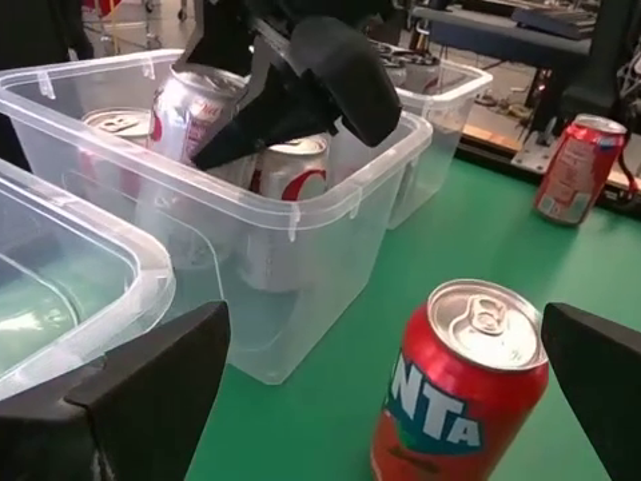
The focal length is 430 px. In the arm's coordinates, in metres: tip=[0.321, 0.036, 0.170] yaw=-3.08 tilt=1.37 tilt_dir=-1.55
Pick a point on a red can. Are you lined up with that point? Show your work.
Red can: pixel (469, 380)
Where the gripper would land if lowered straight down: below the picture
Gap right in the picture ≈ 0.047 m
Gap up in the picture ≈ 0.031 m
Picture right, in the arm's axes = (cos(yaw), sin(yaw)) = (cos(-3.08), sin(-3.08)) = (-0.998, -0.062)
Picture up, in the arm's axes = (-sin(yaw), cos(yaw)) = (0.062, -0.998)
Move = gap right · picture right + gap up · picture up = 0.047 · (-0.998, -0.062) + 0.031 · (0.062, -0.998) = (-0.045, -0.034) m
Target = tip + move = (0.321, 0.036) + (-0.045, -0.034) = (0.276, 0.002) m
Distance to move = √((-0.045)² + (-0.034)²) = 0.056 m
Lined up (within 0.02 m)? 0.056 ≥ 0.02, so no
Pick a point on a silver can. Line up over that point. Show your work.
Silver can: pixel (192, 227)
Where the gripper would land if lowered straight down: below the picture
Gap right in the picture ≈ -0.086 m
Gap up in the picture ≈ 0.120 m
Picture right, in the arm's axes = (cos(yaw), sin(yaw)) = (cos(-3.08), sin(-3.08)) = (-0.998, -0.062)
Picture up, in the arm's axes = (-sin(yaw), cos(yaw)) = (0.062, -0.998)
Move = gap right · picture right + gap up · picture up = -0.086 · (-0.998, -0.062) + 0.120 · (0.062, -0.998) = (0.093, -0.114) m
Target = tip + move = (0.321, 0.036) + (0.093, -0.114) = (0.414, -0.078) m
Distance to move = √(0.093² + (-0.114)²) = 0.147 m
Lined up before moving (within 0.02 m)? 0.147 ≥ 0.02, so no
